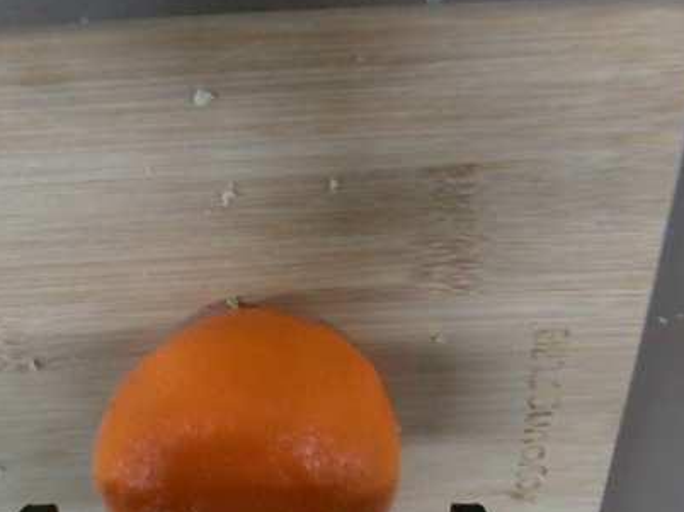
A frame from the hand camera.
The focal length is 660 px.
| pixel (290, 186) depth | 16.2 centimetres. |
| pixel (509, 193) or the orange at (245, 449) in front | The orange at (245, 449). |
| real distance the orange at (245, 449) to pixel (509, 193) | 8.9 centimetres. |
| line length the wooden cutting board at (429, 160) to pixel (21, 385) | 13.2 centimetres. |
